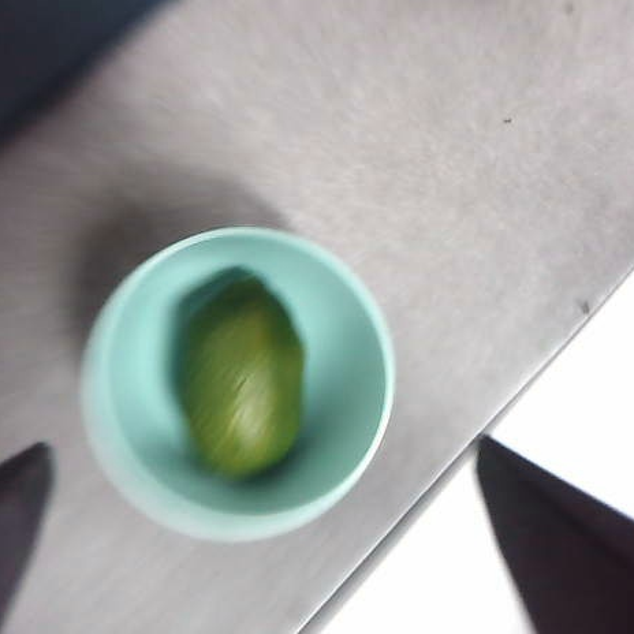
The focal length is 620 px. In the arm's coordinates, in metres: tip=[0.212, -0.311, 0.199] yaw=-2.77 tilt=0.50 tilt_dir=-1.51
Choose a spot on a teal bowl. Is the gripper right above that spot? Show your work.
Teal bowl: at (141, 398)
Spot straight below the gripper: (213, 416)
Error right in the picture ≈ -0.030 m
Error up in the picture ≈ 0.008 m
Picture right, in the arm's axes = (cos(yaw), sin(yaw)) = (cos(-2.77), sin(-2.77)) = (-0.932, -0.363)
Picture up, in the arm's axes = (-sin(yaw), cos(yaw)) = (0.363, -0.932)
Move = error right × picture right + error up × picture up = -0.030 × (-0.932, -0.363) + 0.008 × (0.363, -0.932) = (0.031, 0.003) m
New position = tip + move = (0.212, -0.311) + (0.031, 0.003) = (0.243, -0.308) m
Distance to move = √(0.031² + 0.003²) = 0.031 m
Lined up (within 0.02 m)? 0.031 ≥ 0.02, so no
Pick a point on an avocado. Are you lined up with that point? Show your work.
Avocado: at (242, 353)
Spot straight below the gripper: (213, 416)
Error right in the picture ≈ 0.011 m
Error up in the picture ≈ 0.027 m
Picture right, in the arm's axes = (cos(yaw), sin(yaw)) = (cos(-2.77), sin(-2.77)) = (-0.932, -0.363)
Picture up, in the arm's axes = (-sin(yaw), cos(yaw)) = (0.363, -0.932)
Move = error right × picture right + error up × picture up = 0.011 × (-0.932, -0.363) + 0.027 × (0.363, -0.932) = (0.000, -0.029) m
New position = tip + move = (0.212, -0.311) + (0.000, -0.029) = (0.212, -0.340) m
Distance to move = √(0.000² + (-0.029)²) = 0.029 m
Lined up (within 0.02 m)? 0.029 ≥ 0.02, so no
